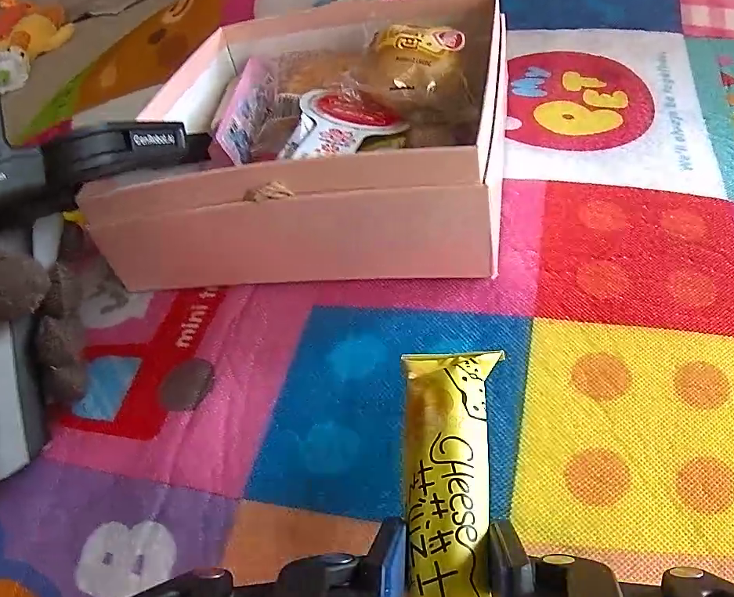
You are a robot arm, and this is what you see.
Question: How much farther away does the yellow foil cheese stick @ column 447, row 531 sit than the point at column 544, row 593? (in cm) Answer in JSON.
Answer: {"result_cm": 3.2}

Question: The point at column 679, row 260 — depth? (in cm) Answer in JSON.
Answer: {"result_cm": 24.4}

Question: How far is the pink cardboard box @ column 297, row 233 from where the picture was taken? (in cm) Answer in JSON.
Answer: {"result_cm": 25.5}

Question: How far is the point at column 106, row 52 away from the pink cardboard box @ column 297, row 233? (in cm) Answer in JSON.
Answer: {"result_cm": 50.6}

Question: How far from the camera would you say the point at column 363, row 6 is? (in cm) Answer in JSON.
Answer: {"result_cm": 35.7}

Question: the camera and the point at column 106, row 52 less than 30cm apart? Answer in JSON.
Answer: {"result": false}

